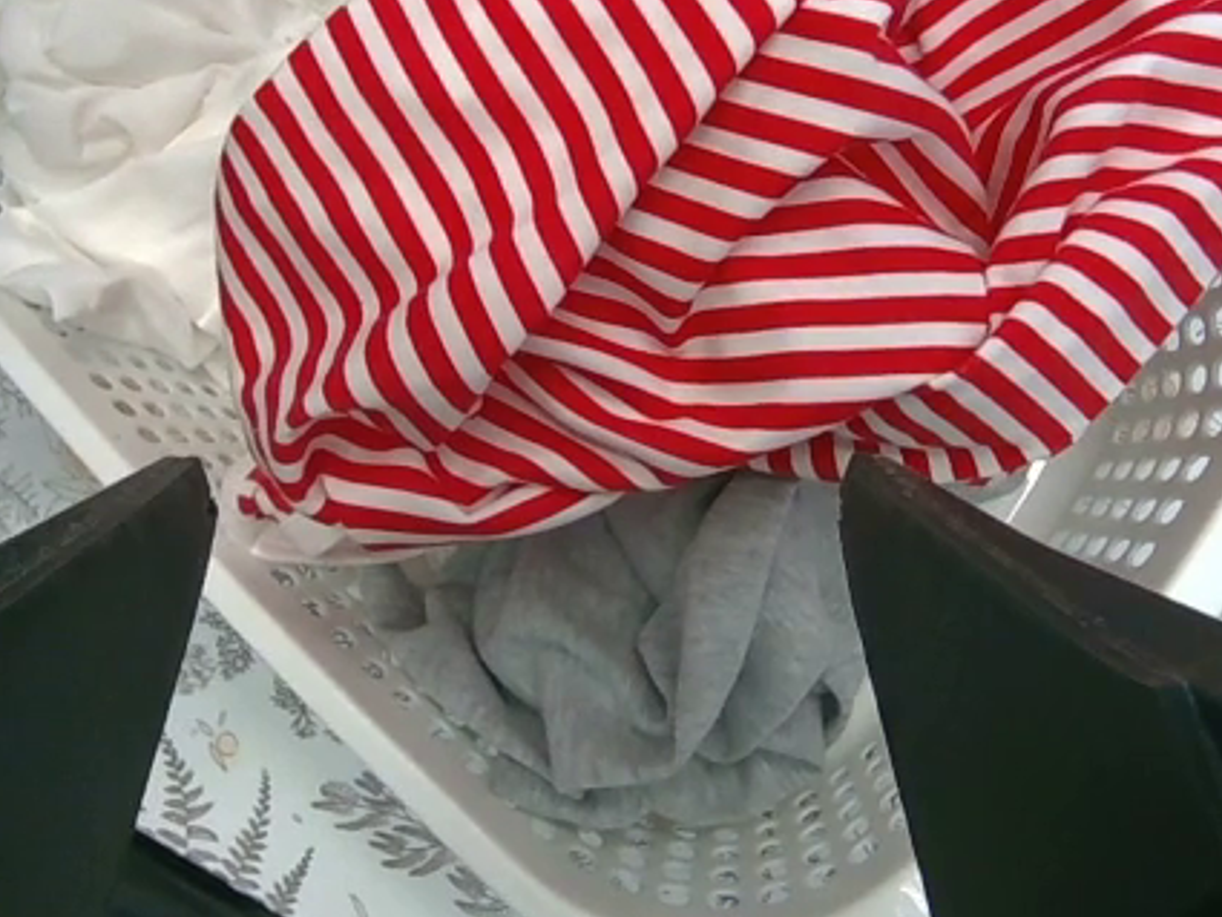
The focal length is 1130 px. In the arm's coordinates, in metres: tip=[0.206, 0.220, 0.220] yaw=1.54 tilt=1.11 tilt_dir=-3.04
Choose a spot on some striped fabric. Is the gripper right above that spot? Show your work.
Striped fabric: at (841, 47)
Going straight down, the gripper lands at: (667, 536)
Gap right in the image ≈ 0.045 m
Gap up in the image ≈ 0.076 m
Image right, in the arm's axes = (cos(yaw), sin(yaw)) = (cos(1.54), sin(1.54)) = (0.031, 1.000)
Image up, in the arm's axes = (-sin(yaw), cos(yaw)) = (-1.000, 0.031)
Move = gap right * image right + gap up * image up = 0.045 * (0.031, 1.000) + 0.076 * (-1.000, 0.031) = (-0.075, 0.047) m
Target = tip + move = (0.206, 0.220) + (-0.075, 0.047) = (0.131, 0.267) m
Length of the move = sqrt((-0.075)^2 + 0.047^2) = 0.089 m
Lined up (within 0.02 m)? 0.089 >= 0.02, so no
